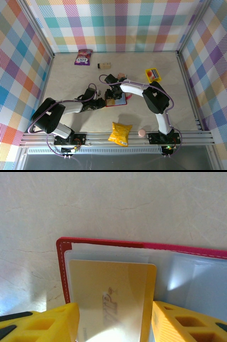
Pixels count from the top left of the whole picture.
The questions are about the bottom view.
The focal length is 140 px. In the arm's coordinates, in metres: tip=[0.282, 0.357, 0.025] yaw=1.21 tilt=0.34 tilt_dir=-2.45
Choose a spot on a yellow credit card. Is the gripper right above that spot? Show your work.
Yellow credit card: pixel (110, 296)
Spot straight below the gripper: (114, 307)
Offset right in the picture ≈ -0.004 m
Offset up in the picture ≈ 0.009 m
Picture right, in the arm's axes = (cos(yaw), sin(yaw)) = (cos(1.21), sin(1.21)) = (0.353, 0.936)
Picture up, in the arm's axes = (-sin(yaw), cos(yaw)) = (-0.936, 0.353)
Move = offset right · picture right + offset up · picture up = -0.004 · (0.353, 0.936) + 0.009 · (-0.936, 0.353) = (-0.010, -0.001) m
New position = tip + move = (0.282, 0.357) + (-0.010, -0.001) = (0.272, 0.356) m
Distance to move = √((-0.010)² + (-0.001)²) = 0.010 m
Lined up (within 0.02 m)? 0.010 < 0.02, so yes
